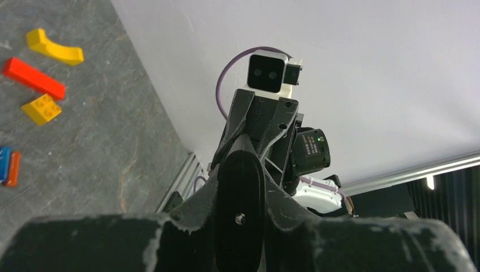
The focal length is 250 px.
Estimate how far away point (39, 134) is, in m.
0.346
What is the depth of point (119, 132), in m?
0.509
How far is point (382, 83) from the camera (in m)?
0.699
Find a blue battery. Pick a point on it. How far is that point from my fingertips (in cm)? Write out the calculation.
Where the fingertips would meet: pixel (240, 167), depth: about 14.9 cm
Blue battery: pixel (5, 149), depth: about 29.3 cm
Ahead = object depth - fingertip depth = 29.3 - 14.9 = 14.4 cm
Right of the fingertips: about -28.6 cm
Down from the fingertips: about -0.3 cm
Distance = sqrt(ahead^2 + right^2 + down^2) = sqrt(14.4^2 + (-28.6)^2 + (-0.3)^2) = 32.0 cm
